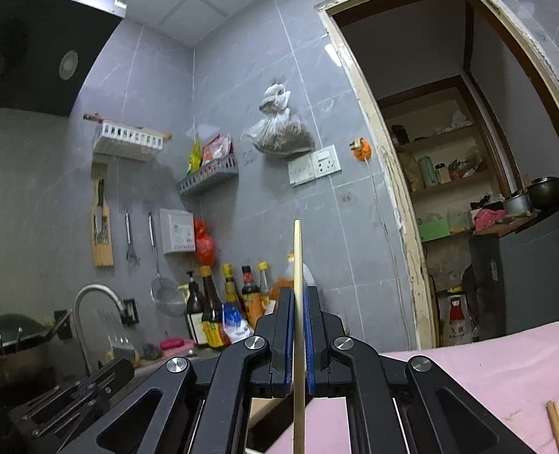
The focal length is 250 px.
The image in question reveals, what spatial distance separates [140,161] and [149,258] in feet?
1.21

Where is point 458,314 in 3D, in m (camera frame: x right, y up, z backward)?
(1.096, -0.542, -1.185)

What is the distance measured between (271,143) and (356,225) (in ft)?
1.17

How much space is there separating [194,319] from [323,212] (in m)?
0.53

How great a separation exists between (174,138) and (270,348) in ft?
3.65

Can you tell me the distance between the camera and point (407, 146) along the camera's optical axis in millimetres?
1707

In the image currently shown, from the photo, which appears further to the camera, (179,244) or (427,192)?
(427,192)

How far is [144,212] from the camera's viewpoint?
31.77 inches

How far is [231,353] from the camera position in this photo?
0.07m

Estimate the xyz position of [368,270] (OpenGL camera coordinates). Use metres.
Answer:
(0.249, -0.123, -0.669)

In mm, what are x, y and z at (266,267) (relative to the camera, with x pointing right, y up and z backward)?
(-42, -132, -820)

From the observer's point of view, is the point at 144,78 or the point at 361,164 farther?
the point at 144,78

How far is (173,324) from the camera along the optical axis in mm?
784

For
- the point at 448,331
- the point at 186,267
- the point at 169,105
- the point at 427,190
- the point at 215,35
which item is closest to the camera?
the point at 186,267

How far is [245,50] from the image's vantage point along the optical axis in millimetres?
950

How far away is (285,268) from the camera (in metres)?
0.81

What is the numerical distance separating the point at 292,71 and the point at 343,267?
0.73 m

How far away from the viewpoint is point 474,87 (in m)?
1.25

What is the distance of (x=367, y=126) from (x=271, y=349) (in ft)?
2.42

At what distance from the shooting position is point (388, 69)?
63.06 inches

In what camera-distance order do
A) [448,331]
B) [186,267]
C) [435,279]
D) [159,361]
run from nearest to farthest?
1. [159,361]
2. [186,267]
3. [448,331]
4. [435,279]

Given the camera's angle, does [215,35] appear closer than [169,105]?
No

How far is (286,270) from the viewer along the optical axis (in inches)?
29.15
